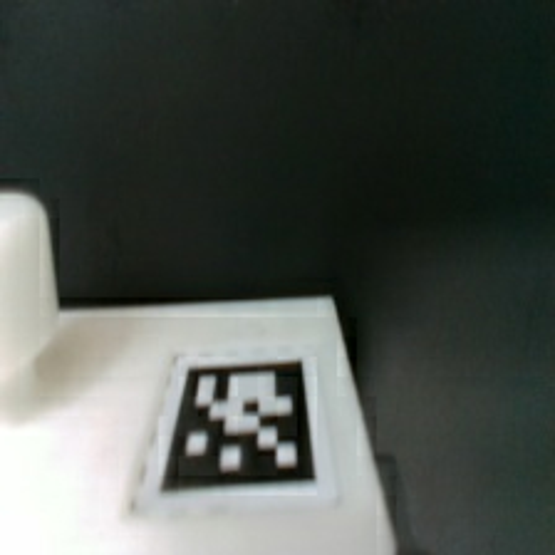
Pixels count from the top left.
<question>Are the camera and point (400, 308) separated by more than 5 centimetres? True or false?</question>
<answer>true</answer>
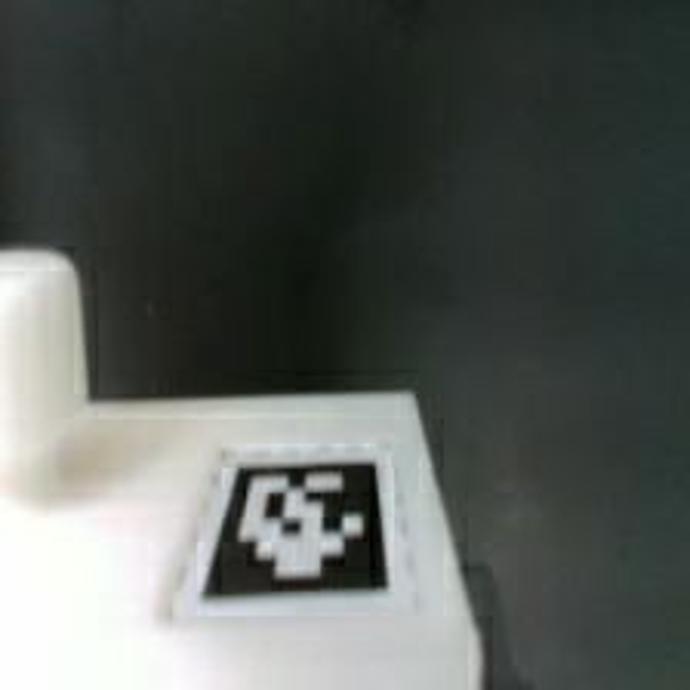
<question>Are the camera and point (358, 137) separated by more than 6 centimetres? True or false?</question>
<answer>true</answer>
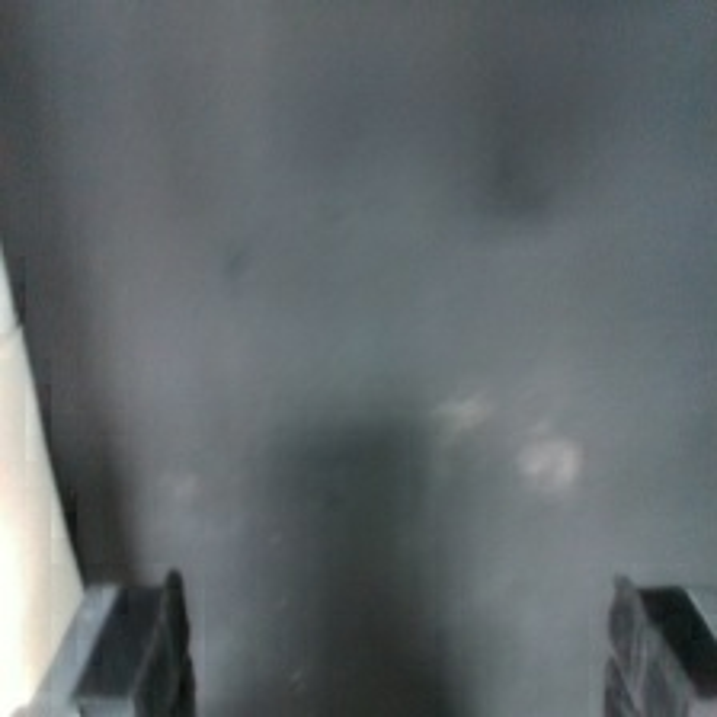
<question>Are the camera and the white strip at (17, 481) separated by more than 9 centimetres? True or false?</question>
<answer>true</answer>
